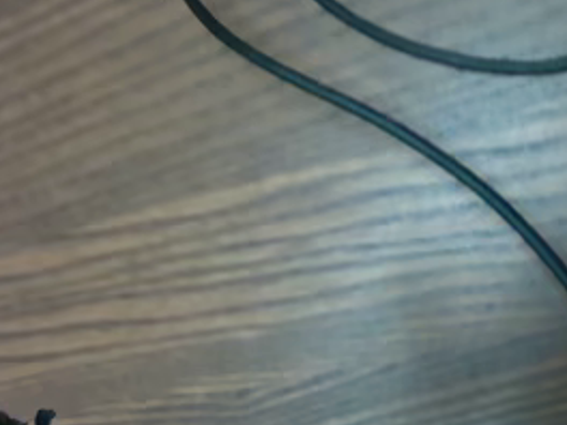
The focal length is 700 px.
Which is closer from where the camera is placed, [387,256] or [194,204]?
[387,256]

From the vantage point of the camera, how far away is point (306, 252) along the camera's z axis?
9.86 inches

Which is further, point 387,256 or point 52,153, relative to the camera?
point 52,153

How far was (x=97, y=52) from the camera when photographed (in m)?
0.281

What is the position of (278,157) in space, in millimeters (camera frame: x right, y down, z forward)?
(-1, -20, 255)

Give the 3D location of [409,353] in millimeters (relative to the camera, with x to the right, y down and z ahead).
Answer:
(44, 48, 237)

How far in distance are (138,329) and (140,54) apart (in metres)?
0.104

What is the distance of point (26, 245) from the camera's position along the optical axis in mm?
290

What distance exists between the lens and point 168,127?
27.0cm

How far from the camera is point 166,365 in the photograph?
0.269 metres

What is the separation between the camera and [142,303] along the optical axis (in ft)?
0.893

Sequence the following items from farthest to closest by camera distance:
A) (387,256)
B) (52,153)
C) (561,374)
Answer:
(52,153)
(387,256)
(561,374)

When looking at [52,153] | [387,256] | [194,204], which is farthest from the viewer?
[52,153]

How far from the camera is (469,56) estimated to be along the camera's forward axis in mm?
229

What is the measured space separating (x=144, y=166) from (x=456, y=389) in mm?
141

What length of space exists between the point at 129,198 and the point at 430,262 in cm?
11.7

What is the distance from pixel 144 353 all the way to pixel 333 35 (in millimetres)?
137

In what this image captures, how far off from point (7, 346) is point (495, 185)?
20.0cm

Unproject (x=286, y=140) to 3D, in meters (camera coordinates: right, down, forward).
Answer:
(0.002, -0.026, 0.253)

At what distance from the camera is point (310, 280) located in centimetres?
25.0

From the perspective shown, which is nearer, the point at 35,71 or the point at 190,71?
the point at 190,71

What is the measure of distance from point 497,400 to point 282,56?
0.142m

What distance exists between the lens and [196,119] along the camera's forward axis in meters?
0.266
